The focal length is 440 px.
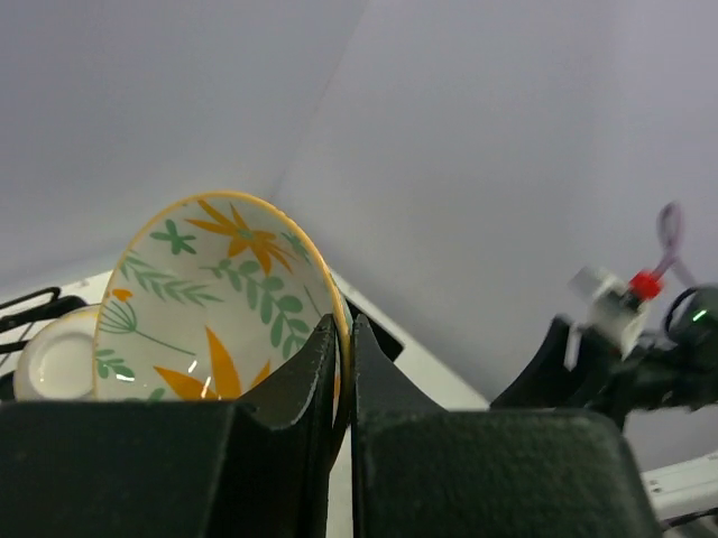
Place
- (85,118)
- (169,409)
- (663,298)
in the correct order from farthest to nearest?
(663,298), (85,118), (169,409)

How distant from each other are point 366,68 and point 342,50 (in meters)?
0.056

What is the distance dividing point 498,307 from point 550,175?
275 millimetres

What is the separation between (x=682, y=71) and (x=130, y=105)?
30.78 inches

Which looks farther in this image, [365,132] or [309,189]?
[309,189]

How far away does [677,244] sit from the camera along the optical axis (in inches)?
28.11

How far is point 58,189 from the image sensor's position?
0.513 m

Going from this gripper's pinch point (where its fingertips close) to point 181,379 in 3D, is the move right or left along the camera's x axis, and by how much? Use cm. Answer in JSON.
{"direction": "left", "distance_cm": 7.4}

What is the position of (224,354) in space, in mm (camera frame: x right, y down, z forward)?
(-64, 37, 197)

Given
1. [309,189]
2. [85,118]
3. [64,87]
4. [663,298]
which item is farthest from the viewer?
[309,189]

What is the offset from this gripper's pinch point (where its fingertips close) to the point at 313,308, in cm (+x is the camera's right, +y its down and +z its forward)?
(-1.3, -0.9, 3.2)

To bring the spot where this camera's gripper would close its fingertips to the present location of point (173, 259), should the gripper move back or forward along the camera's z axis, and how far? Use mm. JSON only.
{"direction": "forward", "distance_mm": 35}

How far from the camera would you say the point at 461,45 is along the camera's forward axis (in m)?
0.777

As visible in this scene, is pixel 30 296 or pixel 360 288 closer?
pixel 30 296

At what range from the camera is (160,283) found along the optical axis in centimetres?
18.6

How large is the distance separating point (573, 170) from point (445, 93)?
0.886ft

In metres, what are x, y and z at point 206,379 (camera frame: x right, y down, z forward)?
(-0.072, 0.048, 0.197)

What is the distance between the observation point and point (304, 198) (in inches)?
39.10

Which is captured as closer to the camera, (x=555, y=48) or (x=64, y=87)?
(x=64, y=87)

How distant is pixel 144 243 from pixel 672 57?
0.798m

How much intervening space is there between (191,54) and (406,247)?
1.768ft

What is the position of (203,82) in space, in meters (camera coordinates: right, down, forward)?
(-0.223, -0.260, 0.594)

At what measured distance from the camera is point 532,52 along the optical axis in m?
0.734

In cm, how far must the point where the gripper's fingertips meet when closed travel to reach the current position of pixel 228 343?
7.3

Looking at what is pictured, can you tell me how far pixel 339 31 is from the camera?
785 millimetres

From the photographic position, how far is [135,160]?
0.584m

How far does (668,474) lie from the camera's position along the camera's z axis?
0.577 meters
